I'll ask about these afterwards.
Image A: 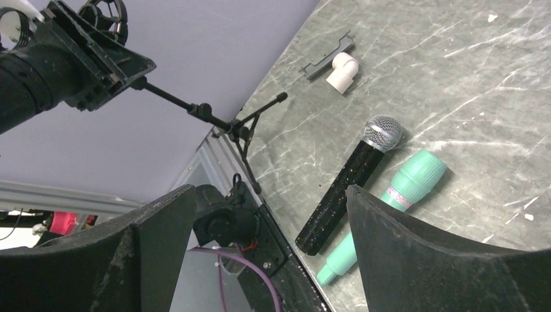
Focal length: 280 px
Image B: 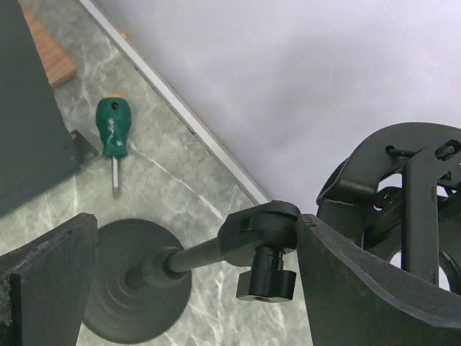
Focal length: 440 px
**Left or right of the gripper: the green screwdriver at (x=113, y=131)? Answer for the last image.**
left

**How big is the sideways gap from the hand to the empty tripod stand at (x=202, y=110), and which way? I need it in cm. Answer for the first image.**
left: 11.9

